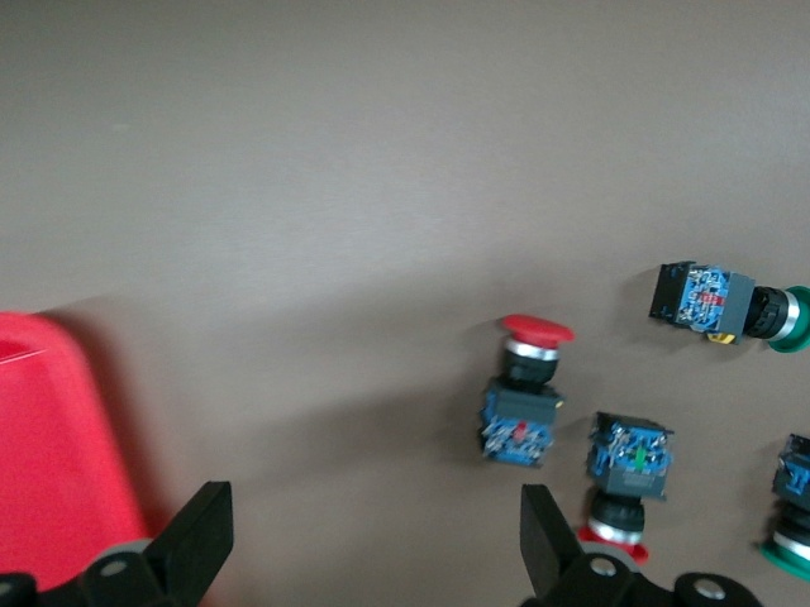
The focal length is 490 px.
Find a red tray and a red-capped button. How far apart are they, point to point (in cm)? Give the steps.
Red tray: at (68, 506), depth ≈ 27.7 cm
Red-capped button: at (529, 329), depth ≈ 25.6 cm
Offset across the image ≈ 27.6 cm
Depth offset = 27.7 - 25.6 = 2.1 cm
Distance = sqrt(offset across the image^2 + depth offset^2) = sqrt(27.6^2 + 2.1^2) = 27.7 cm
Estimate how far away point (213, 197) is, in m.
0.27
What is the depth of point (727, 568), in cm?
30.7
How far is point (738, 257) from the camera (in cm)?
29.0
